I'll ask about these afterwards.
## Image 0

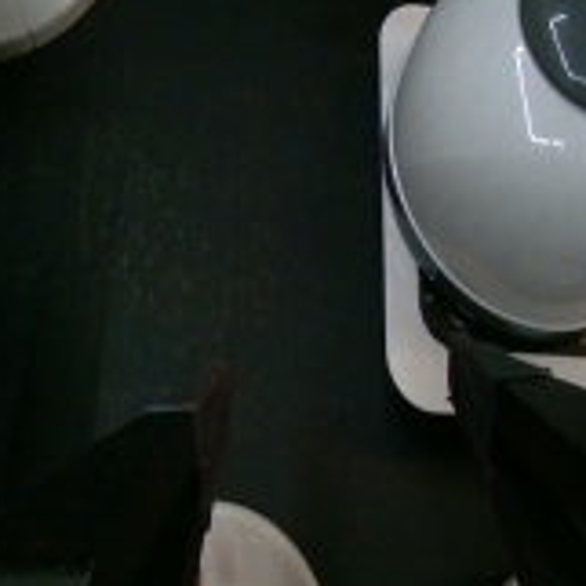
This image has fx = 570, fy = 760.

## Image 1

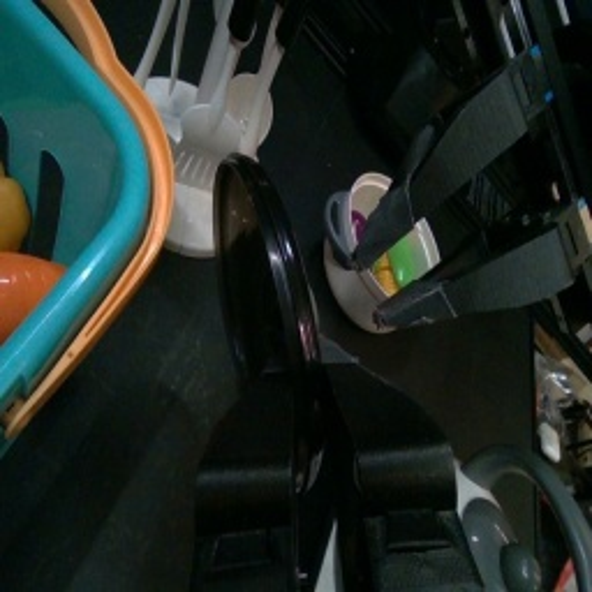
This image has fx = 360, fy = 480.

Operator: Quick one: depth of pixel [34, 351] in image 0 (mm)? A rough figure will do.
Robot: ~249 millimeters
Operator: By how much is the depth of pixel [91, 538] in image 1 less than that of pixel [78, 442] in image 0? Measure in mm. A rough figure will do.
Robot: 42 millimeters
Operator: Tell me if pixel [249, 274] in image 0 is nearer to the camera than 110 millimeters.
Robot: no
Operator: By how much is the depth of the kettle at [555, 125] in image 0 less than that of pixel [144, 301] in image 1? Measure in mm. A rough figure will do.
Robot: 71 millimeters
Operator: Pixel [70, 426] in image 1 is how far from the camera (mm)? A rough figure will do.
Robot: ~209 millimeters
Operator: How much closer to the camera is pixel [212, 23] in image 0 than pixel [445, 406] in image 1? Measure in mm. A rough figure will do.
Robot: 72 millimeters
